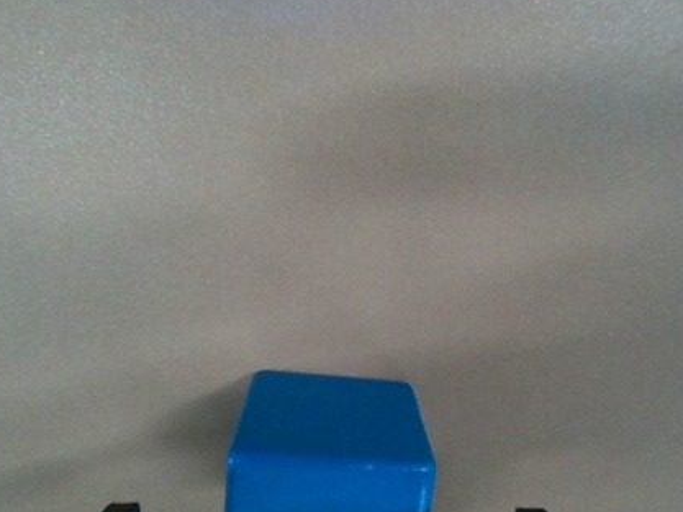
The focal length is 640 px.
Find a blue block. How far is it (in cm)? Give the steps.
Pixel: (330, 467)
Endpoints: (227, 497), (430, 510)
Size in the image = √((430 − 227)² + (510 − 497)²) = 203 px
Actual size ≈ 4.9 cm
Distance from the camera = focal length × actual size / size in the image = 640 × 4.9 / 203 = 15.4 cm
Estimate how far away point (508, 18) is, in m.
0.169
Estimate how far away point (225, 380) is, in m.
0.191
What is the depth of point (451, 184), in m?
0.180
